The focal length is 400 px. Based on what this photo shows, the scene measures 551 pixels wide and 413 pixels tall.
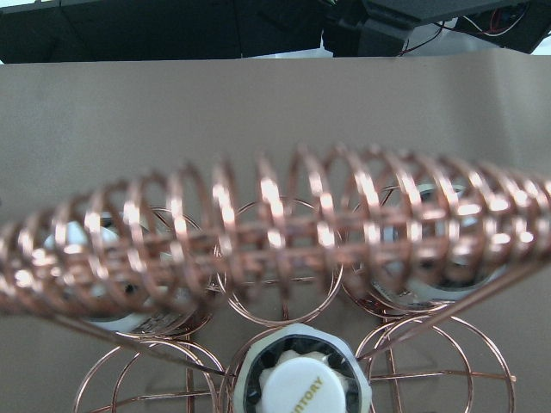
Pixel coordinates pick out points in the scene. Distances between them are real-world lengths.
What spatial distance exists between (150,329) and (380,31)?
377mm

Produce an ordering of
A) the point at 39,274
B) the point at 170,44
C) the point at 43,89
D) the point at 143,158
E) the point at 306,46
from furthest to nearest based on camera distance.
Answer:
the point at 306,46, the point at 170,44, the point at 43,89, the point at 143,158, the point at 39,274

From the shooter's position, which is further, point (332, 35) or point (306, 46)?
point (306, 46)

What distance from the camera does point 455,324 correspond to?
355mm

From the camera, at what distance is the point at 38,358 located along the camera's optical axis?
0.353 metres

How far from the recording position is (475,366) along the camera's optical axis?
1.128 ft

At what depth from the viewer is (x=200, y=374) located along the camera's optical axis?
0.345m

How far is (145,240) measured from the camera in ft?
0.478

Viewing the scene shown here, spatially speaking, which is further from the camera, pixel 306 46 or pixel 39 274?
pixel 306 46

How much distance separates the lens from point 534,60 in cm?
44.4

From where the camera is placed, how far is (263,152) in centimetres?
41.4

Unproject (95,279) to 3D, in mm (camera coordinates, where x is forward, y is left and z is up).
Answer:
(145, 65, -26)

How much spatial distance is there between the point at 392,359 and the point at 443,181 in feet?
0.755

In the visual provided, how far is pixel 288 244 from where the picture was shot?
14.9 cm

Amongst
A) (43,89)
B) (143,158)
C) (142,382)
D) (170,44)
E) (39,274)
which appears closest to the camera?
(39,274)

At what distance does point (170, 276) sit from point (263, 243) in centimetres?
3.6

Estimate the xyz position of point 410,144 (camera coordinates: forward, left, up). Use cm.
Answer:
(41.3, -13.9, 6.7)

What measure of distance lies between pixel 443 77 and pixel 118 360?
434 millimetres

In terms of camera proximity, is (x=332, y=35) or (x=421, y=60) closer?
(x=421, y=60)

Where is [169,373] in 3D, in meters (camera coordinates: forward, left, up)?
(0.346, 0.092, -0.143)

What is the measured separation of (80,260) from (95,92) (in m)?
0.356

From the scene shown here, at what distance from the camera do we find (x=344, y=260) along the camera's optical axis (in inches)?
5.66

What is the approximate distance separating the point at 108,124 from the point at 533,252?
406 mm
